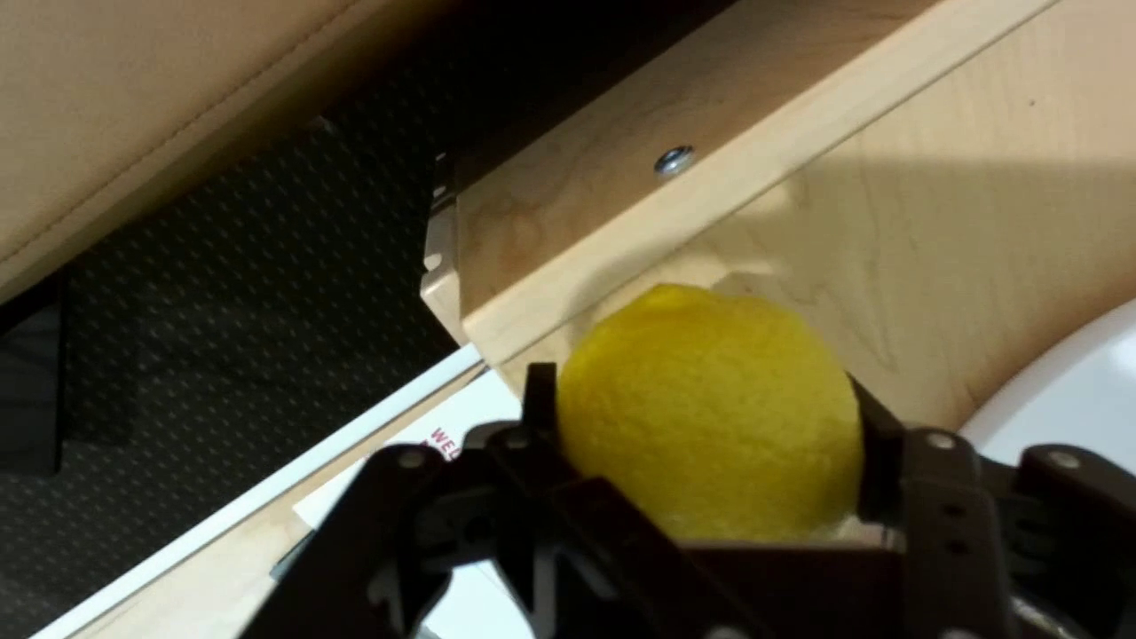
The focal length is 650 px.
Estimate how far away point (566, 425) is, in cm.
13.6
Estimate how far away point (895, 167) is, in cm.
19.4
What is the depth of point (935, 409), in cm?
22.7
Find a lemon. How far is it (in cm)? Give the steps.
Position in the image: (710, 400)
Edge pixels: (557, 411), (857, 415)
Size in pixels = √((857 - 557)² + (415 - 411)²) = 300 px
Physical size ≈ 6.2 cm
Distance = focal length × physical size / size in pixels = 650 × 6.2 / 300 = 13.4 cm
